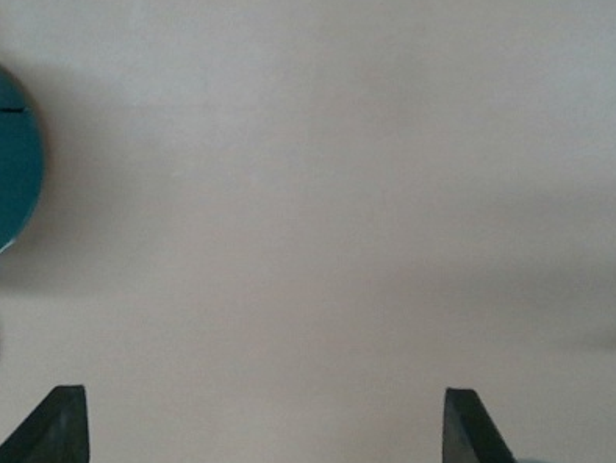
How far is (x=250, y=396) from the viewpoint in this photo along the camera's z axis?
25.81 inches

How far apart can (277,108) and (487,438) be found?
50.7cm

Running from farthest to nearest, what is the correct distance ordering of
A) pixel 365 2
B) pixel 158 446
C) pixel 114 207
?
pixel 158 446, pixel 114 207, pixel 365 2

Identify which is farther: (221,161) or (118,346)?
(118,346)

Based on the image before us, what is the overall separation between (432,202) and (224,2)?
28.7cm

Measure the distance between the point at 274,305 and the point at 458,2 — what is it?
35.4 cm

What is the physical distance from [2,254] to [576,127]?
605 mm

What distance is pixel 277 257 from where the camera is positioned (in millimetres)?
628

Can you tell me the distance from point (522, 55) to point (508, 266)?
0.21m

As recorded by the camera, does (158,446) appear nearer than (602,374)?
No

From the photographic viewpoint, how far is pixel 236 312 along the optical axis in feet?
2.10

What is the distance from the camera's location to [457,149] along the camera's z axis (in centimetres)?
59.8

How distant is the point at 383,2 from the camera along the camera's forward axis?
1.896 feet

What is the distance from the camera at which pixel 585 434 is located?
25.25 inches

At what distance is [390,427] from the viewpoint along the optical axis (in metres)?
0.65

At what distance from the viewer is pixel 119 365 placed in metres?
0.66

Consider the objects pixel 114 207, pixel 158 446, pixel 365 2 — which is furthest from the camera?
pixel 158 446

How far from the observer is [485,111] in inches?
23.25

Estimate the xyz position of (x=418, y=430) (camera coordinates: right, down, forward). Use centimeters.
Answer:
(11.6, 21.0, 65.1)

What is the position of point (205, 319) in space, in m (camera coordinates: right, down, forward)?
(-0.108, 0.092, 0.644)

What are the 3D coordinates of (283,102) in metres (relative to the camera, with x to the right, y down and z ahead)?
(-0.024, -0.129, 0.600)

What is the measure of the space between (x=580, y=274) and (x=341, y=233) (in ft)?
0.80

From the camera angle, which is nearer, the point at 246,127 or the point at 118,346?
the point at 246,127
